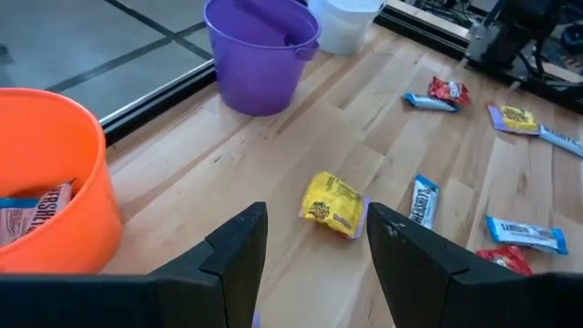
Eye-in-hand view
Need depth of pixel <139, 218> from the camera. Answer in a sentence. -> It's about 0.30m away.
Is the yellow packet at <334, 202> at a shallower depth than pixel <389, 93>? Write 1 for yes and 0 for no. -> 1
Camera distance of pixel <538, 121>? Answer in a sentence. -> I'd estimate 0.53m.
